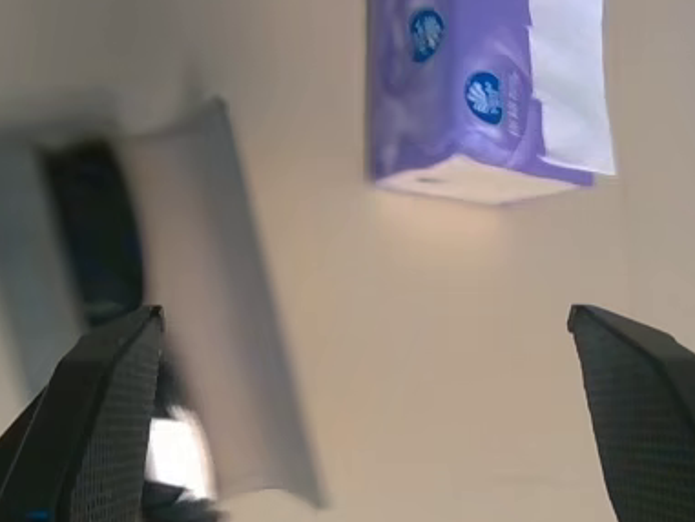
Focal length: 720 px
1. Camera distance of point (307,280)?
31.7cm
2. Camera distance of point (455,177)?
32.8cm
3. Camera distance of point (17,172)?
24.0cm
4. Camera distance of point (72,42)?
27.1cm
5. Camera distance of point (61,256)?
23.8cm
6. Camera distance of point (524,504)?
37.5cm
